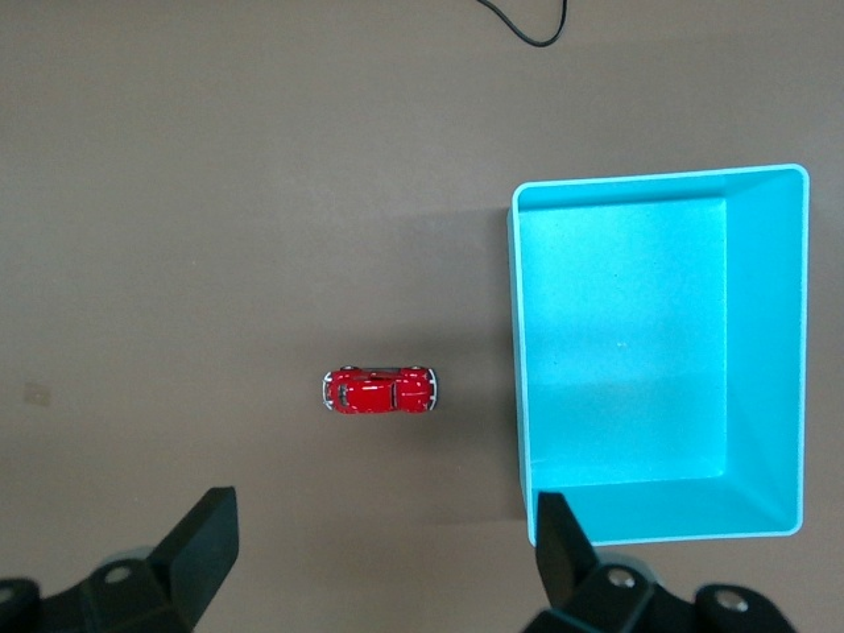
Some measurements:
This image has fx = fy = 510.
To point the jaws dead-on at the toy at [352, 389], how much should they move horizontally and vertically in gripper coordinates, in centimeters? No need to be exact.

left 6, down 5

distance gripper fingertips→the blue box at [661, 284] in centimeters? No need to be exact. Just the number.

44

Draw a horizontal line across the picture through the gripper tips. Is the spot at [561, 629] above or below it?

below

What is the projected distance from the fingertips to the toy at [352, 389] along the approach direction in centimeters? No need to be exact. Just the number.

34

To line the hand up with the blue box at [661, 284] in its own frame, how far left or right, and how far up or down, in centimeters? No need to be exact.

right 25, up 5

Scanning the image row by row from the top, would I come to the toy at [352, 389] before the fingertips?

yes

